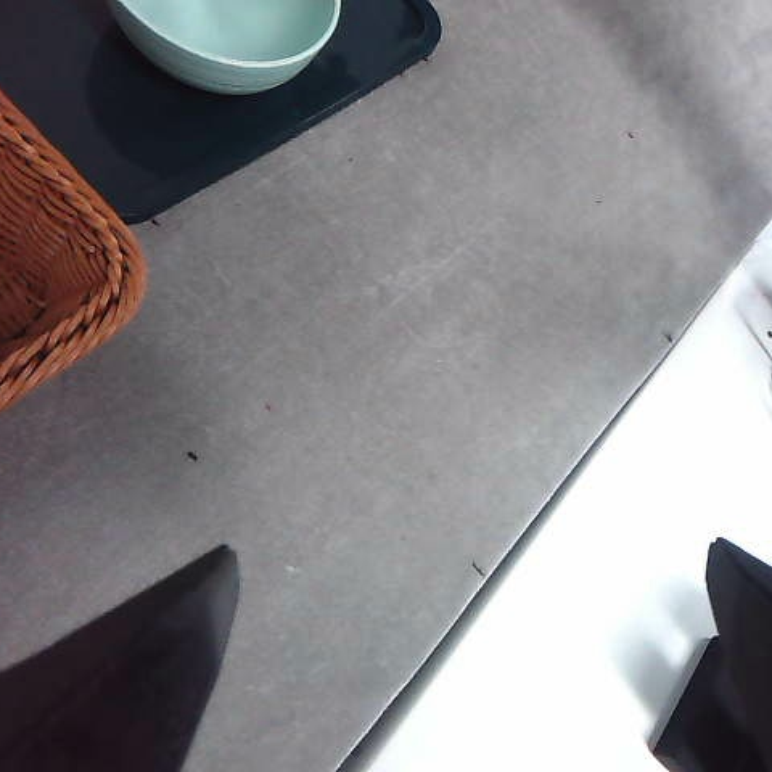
Q: The bowl seen at 282,36 is the destination. Which way should the tray seen at 147,137 be pushed: left or right?
A: right
Q: jaws left of the wicker basket seen at 47,266? Yes or no?
A: no
Q: For moving the wicker basket seen at 47,266 to the tray seen at 147,137, state the direction in the image: up or down.
A: up
Q: Would the fingertips move past the wicker basket seen at 47,266 with the gripper advancing 45 cm? Yes or no?
A: yes
Q: I need the image direction: is the wicker basket seen at 47,266 up or down from the bowl seen at 282,36 in this shot?
A: down
Q: Will moving the gripper forward by 80 cm undershoot the bowl seen at 282,36 at the fingertips? Yes or no?
A: no
